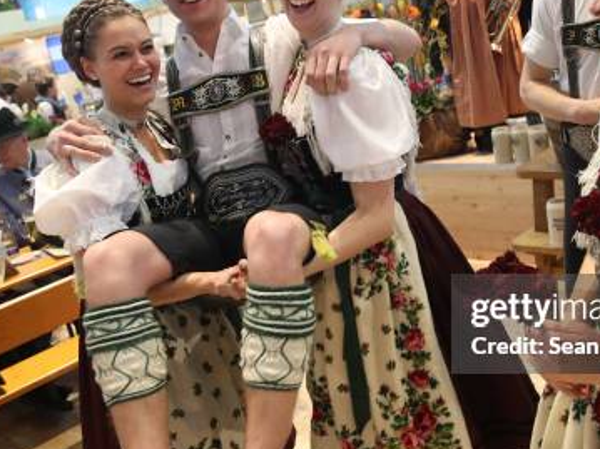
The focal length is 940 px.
What's the depth to the man's knee sock @ (126, 349) in centimetres? Number only.
=> 162
i need the depth for the white lace blouse cuff @ (375, 172)
I need it in centimetres. Number only.
=> 176
Estimate the distance from the camera to pixel (264, 406). I need it in centimetres. Number only.
=> 161
what depth is pixel (537, 294) at
I need it in centimetres. Number only.
=> 144
Distance, the white lace blouse cuff @ (375, 172) to the man's knee sock @ (126, 349) in centimetres? Number only.
=> 55
What's the length of the vector from pixel (368, 264) to pixel (336, 302) in centimetres? Number only.
=> 10
Tell me the distance between the camera and pixel (336, 302). I need it in centimetres. Number only.
=> 189
